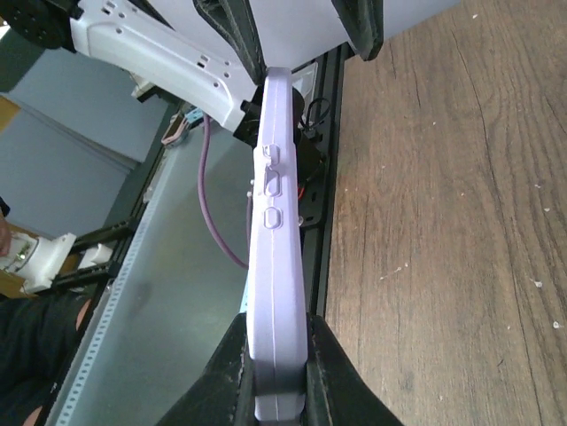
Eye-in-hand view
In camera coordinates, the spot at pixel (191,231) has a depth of 0.64 m.
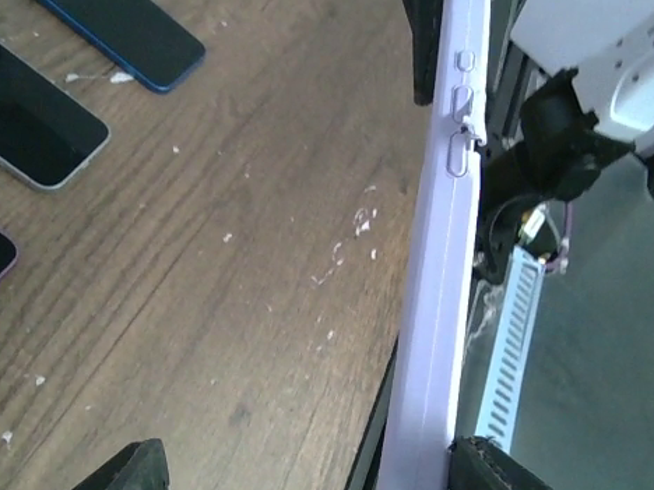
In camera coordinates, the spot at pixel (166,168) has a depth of 0.40 m.
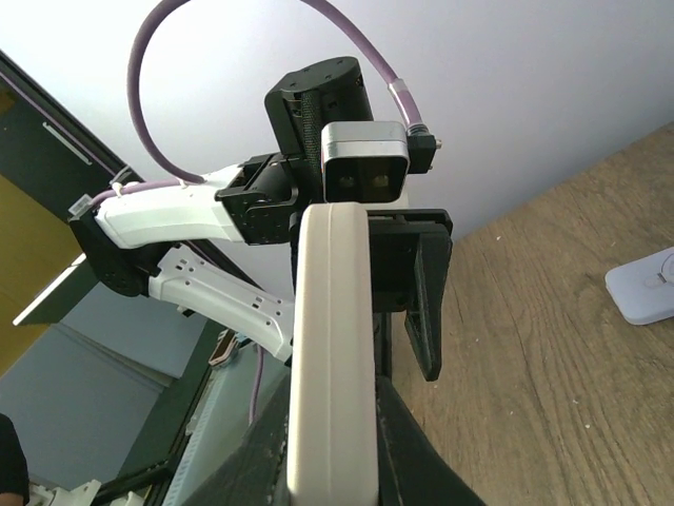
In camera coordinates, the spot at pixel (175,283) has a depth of 0.50 m.
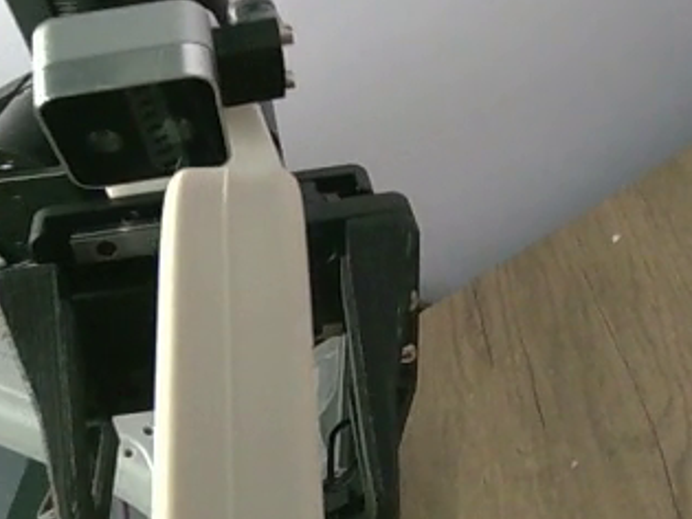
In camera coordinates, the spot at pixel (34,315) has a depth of 0.22 m.
